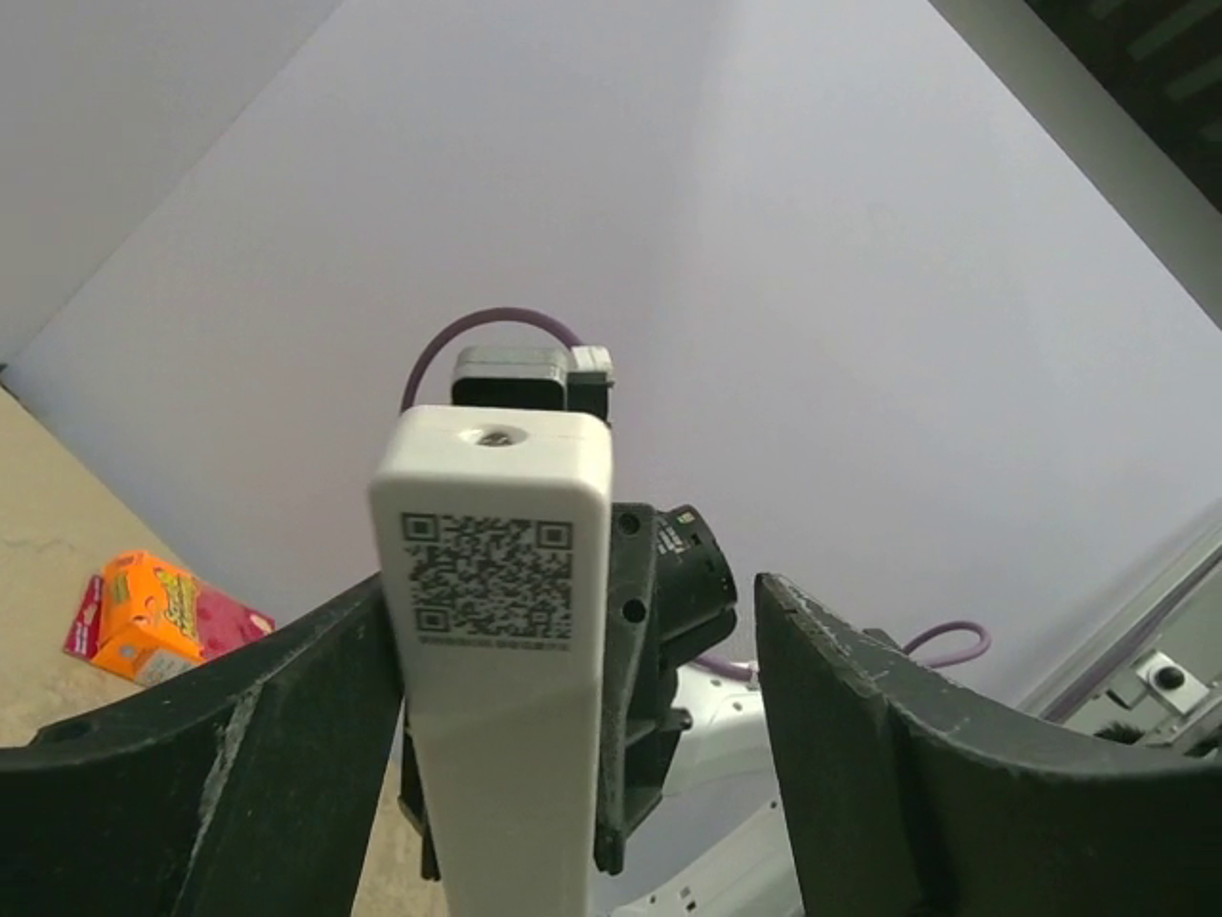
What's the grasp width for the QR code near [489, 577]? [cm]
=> 2.5cm.
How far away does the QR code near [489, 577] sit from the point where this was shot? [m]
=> 0.117m.
